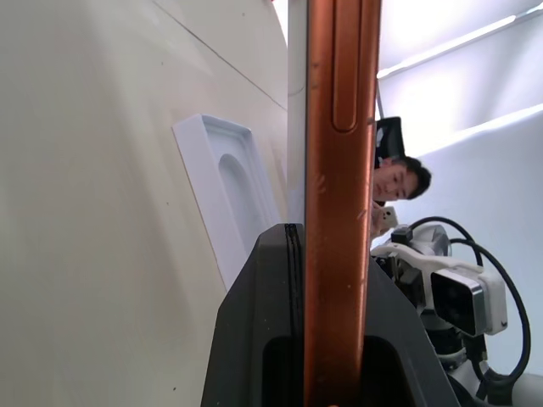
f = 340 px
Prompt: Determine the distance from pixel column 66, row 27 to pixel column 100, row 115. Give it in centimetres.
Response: Roughly 4.4 cm.

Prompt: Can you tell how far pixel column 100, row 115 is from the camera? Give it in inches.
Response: Roughly 6.2 in.

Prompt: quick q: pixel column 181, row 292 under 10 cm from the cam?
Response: No.

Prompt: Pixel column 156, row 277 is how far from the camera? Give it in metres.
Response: Roughly 0.156 m.

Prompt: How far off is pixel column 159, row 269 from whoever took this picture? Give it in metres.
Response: Roughly 0.160 m.

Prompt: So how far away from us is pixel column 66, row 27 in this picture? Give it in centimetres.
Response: Roughly 15.4 cm.

